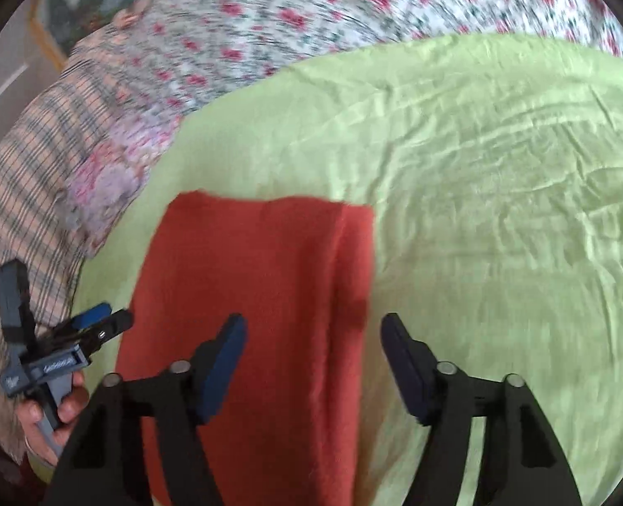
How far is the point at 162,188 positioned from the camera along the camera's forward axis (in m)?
0.452

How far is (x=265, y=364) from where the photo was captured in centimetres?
13.9

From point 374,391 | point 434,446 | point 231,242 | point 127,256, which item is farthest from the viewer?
point 127,256

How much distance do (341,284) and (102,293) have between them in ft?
1.567

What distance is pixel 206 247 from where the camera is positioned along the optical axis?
0.735 ft

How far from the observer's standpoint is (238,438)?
114 millimetres

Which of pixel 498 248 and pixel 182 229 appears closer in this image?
pixel 498 248

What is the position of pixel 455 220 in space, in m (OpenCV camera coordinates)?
(0.106, -0.024, 0.166)

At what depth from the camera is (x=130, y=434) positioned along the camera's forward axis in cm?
4.8

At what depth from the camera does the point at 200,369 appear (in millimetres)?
73

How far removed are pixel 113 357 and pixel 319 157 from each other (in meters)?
0.389

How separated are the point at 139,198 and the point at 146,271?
410mm

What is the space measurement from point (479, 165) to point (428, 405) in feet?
0.656

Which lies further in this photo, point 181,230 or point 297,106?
point 297,106

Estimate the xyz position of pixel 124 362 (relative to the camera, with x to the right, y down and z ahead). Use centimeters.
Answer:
(-16.9, 9.9, 17.0)

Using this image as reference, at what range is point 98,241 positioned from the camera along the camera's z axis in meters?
0.513

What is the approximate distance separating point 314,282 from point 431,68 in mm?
320

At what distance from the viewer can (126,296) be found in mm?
318

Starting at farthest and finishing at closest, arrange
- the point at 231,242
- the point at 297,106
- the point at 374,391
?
the point at 297,106
the point at 231,242
the point at 374,391

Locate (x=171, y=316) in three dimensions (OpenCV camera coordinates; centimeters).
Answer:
(-11.7, 5.3, 18.7)

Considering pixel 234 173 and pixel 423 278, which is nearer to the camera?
pixel 423 278

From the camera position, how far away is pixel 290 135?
12.47 inches

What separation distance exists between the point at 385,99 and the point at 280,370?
30.6cm
